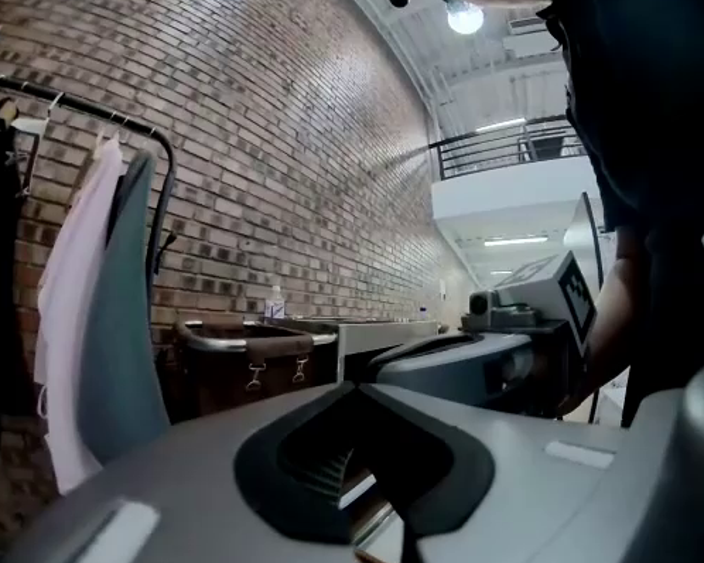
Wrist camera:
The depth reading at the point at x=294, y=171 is 1.00 m.
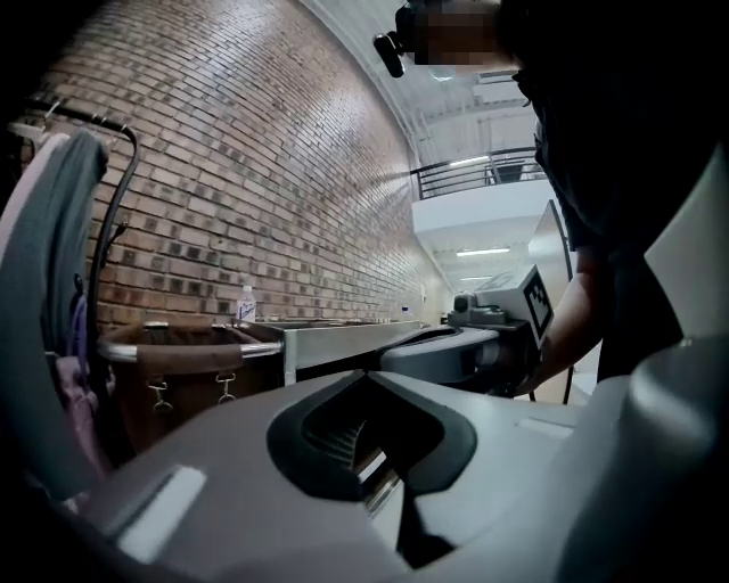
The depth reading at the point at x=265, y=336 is 0.34 m.
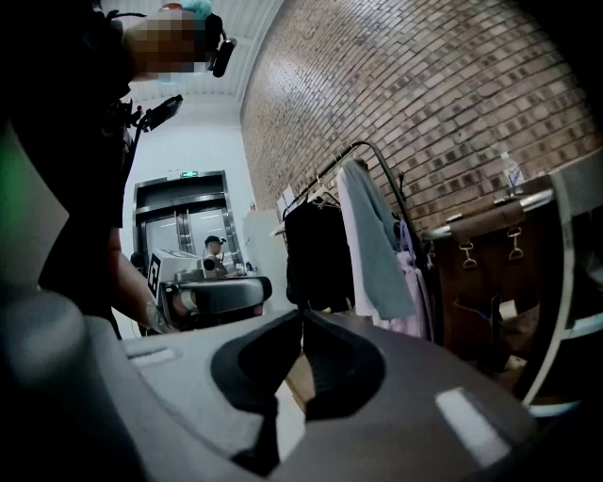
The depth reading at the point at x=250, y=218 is 1.88 m.
